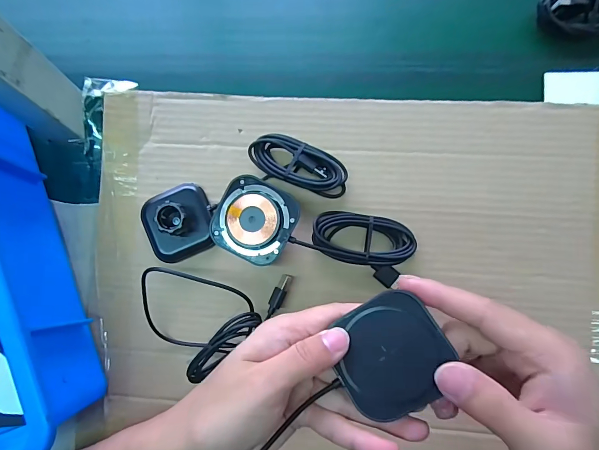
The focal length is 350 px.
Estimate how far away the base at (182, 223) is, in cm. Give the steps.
Edges: (147, 237), (212, 209)
Physical size ≈ 5.8 cm
Size in the image = sqrt((212 - 147)^2 + (237 - 209)^2) = 71 px
Depth = focal length * physical size / size in the image = 350 * 5.8 / 71 = 28.6 cm
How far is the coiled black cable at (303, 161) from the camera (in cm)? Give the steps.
Edges: (248, 146), (346, 181)
Physical size ≈ 8.6 cm
Size in the image = sqrt((346 - 248)^2 + (181 - 146)^2) = 104 px
Depth = focal length * physical size / size in the image = 350 * 8.6 / 104 = 28.9 cm
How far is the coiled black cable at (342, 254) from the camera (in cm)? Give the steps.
Edges: (290, 238), (392, 286)
Physical size ≈ 8.9 cm
Size in the image = sqrt((392 - 290)^2 + (286 - 238)^2) = 113 px
Depth = focal length * physical size / size in the image = 350 * 8.9 / 113 = 27.6 cm
